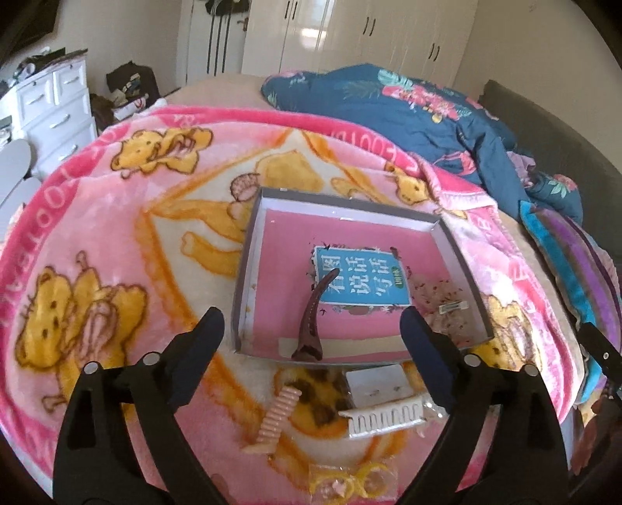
Would pixel (329, 255) be farther from the viewpoint than pixel (188, 370)?
A) Yes
B) No
A) Yes
Find the distance between the shallow grey box at (244, 272) and the white comb pack at (385, 423).
A) 0.196m
B) 0.118m
C) 0.325m
A) 0.196m
Report the depth value at the pink ribbed clip at (276, 420).
A) 0.733m
B) 0.339m
C) 0.157m
D) 0.072m
C) 0.157m
